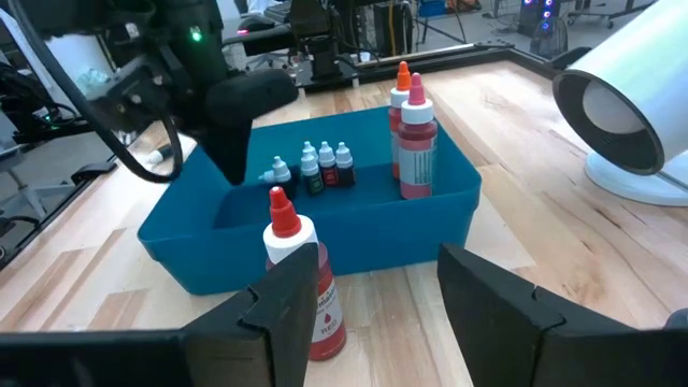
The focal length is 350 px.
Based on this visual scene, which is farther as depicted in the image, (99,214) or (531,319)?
(99,214)

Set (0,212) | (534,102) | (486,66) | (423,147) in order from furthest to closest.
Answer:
(486,66) → (534,102) → (0,212) → (423,147)

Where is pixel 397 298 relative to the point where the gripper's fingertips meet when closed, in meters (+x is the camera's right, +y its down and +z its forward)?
(0.028, 0.057, 0.148)

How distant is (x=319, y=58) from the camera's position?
2.220 ft

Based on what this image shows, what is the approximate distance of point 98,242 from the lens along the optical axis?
372 millimetres

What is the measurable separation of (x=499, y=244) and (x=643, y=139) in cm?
14.3

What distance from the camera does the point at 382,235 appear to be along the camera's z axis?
0.26 meters

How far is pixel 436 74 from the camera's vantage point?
2.276 ft

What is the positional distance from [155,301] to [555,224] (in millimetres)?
343

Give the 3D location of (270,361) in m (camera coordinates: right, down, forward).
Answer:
(-0.013, 0.029, 0.061)

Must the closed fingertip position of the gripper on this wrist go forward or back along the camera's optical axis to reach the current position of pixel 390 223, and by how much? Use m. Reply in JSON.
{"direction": "forward", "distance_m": 0.139}

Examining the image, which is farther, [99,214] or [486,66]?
[486,66]

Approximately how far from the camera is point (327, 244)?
0.26 m

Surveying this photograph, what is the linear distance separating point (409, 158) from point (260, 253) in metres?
0.15

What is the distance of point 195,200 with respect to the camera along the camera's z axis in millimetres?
345

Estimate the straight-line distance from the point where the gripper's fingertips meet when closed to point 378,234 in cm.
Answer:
14.6

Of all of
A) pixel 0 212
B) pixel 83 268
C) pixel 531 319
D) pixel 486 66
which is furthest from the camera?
pixel 486 66

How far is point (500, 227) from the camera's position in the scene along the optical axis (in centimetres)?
30.4

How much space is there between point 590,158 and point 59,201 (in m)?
0.65

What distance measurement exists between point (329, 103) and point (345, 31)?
15.8cm

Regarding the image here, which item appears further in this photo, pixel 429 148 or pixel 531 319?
pixel 429 148

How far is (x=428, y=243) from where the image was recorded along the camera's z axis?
265 mm

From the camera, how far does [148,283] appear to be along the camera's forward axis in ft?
1.01

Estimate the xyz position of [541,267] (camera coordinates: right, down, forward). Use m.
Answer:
(0.148, 0.054, 0.261)

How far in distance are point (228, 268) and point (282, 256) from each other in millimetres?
106

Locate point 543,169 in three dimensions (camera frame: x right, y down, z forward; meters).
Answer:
(0.209, -0.027, 0.366)

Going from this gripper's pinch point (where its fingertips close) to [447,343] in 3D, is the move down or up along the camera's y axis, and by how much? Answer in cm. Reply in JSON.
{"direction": "down", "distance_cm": 7.6}
